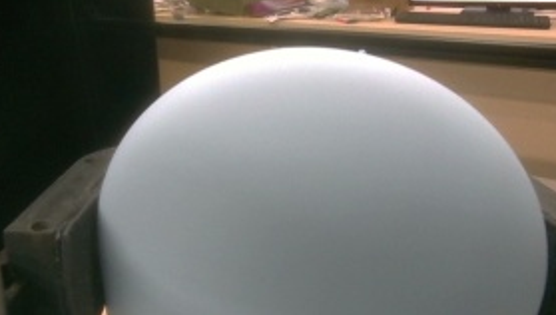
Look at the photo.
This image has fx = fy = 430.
Which one is closer up, pixel x=387, y=226 or pixel x=515, y=118?
(A) pixel x=515, y=118 (B) pixel x=387, y=226
Answer:
B
what is distance of pixel x=0, y=28 to the camera
(A) 1093 millimeters (B) 550 millimeters (C) 140 millimeters (D) 277 millimeters
Answer:
A
What's the z-distance of pixel x=268, y=168 from the camera?
(A) 24 millimeters (B) 112 millimeters (C) 67 millimeters (D) 40 millimeters
Answer:
C
Tell me the distance from the camera to pixel x=142, y=42.
(A) 5054 millimeters (B) 1223 millimeters (C) 2486 millimeters (D) 602 millimeters
Answer:
B
What's the depth of pixel x=483, y=276 in this frame?
(A) 69 millimeters (B) 31 millimeters (C) 14 millimeters
Answer:
A
Could you estimate how far pixel x=431, y=276 is from the camera?
(A) 122 millimeters (B) 66 millimeters (C) 36 millimeters
Answer:
B
Length of the straight line joining pixel x=515, y=118 and pixel x=431, y=276?
(A) 840 millimeters (B) 1525 millimeters
Answer:
B
